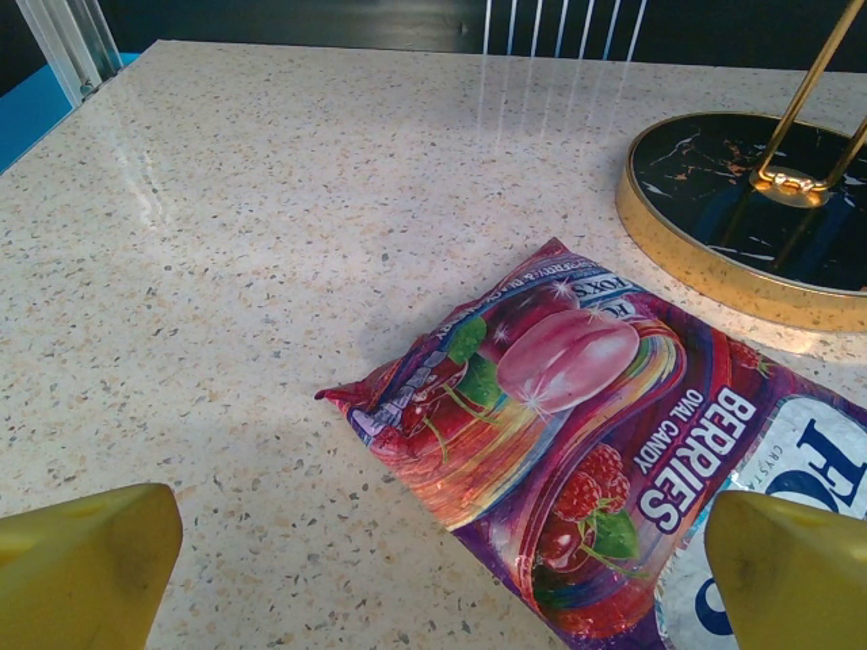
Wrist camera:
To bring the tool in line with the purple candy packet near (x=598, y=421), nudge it right.
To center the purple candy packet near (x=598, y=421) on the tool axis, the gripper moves 4.5 cm to the right and 2.1 cm down.
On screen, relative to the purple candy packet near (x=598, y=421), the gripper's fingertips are lower.
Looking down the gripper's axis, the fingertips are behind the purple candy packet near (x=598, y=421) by 5.6 cm.
